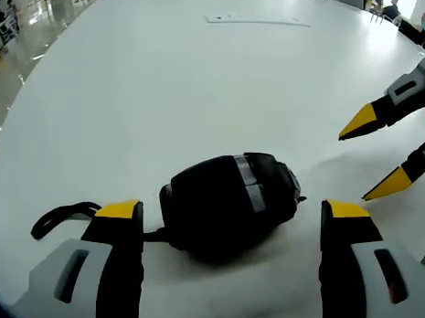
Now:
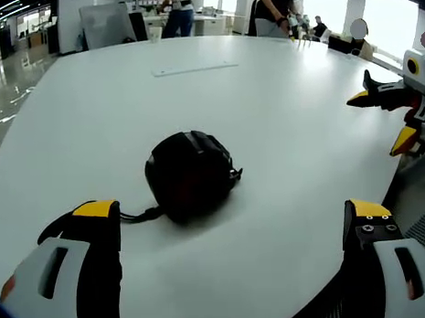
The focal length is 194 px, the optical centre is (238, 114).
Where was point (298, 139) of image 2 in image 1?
[368, 146]
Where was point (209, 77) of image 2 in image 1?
[274, 33]
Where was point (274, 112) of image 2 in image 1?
[347, 100]
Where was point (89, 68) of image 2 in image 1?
[132, 7]
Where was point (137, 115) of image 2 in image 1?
[175, 71]
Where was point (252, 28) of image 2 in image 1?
out of view
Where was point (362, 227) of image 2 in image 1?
on the gripper
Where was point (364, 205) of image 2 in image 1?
on the gripper
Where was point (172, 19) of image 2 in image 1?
out of view
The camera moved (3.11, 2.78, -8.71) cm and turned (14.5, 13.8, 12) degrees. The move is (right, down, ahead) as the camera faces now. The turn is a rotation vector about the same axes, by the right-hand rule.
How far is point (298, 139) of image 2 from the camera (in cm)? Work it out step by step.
Match in image 1: (368, 146)
Lens distortion: too large to triangulate
Estimated depth ≈ 34.0 cm
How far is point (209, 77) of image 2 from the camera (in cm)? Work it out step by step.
Match in image 1: (274, 33)
Lens distortion: too large to triangulate
Estimated depth ≈ 55.1 cm
